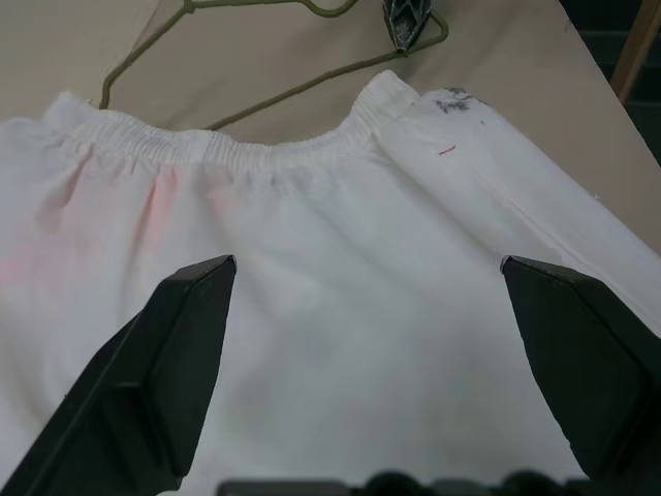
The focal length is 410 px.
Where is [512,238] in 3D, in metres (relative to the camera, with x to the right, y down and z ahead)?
(0.081, -0.005, 0.178)

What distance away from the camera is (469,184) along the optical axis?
0.190 m

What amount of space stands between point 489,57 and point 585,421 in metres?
0.268

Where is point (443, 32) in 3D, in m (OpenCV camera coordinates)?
(0.086, -0.164, 0.303)

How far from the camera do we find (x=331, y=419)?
15.1 centimetres

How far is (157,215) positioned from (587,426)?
19.8 centimetres

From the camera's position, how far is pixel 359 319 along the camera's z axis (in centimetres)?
17.5

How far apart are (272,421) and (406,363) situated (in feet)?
0.183

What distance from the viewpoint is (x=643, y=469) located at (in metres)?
0.061

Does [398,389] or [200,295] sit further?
[398,389]

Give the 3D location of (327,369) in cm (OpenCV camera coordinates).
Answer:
(0.0, 4.8, 16.3)

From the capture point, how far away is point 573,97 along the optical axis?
9.27 inches

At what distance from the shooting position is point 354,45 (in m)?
0.317

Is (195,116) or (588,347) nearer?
(588,347)

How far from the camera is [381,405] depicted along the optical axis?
0.152 meters

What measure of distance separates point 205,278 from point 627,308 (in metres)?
0.079

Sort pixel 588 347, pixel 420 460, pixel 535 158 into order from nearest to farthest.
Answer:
pixel 588 347 < pixel 420 460 < pixel 535 158

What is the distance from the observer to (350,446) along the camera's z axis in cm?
14.5

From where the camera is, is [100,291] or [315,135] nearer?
[100,291]

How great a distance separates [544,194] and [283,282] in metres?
0.123

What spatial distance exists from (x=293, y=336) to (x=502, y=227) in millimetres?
104

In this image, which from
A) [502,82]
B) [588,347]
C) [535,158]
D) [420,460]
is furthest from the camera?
[502,82]

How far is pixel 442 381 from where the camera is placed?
151 mm
